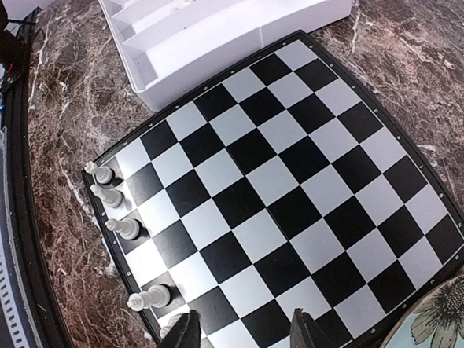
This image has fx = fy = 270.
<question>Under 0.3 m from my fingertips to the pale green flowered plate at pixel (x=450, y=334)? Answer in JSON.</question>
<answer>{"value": true}</answer>
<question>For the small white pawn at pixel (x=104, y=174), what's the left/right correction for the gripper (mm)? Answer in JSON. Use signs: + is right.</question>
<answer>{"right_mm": -135}</answer>
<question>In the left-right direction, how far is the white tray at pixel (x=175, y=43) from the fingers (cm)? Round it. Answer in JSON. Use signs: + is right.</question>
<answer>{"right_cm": -9}</answer>
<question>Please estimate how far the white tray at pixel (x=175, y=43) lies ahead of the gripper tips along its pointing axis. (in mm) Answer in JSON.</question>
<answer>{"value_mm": 278}</answer>
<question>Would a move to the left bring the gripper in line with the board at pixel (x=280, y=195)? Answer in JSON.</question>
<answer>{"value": false}</answer>
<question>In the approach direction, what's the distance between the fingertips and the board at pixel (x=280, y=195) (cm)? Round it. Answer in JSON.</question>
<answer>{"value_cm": 13}</answer>
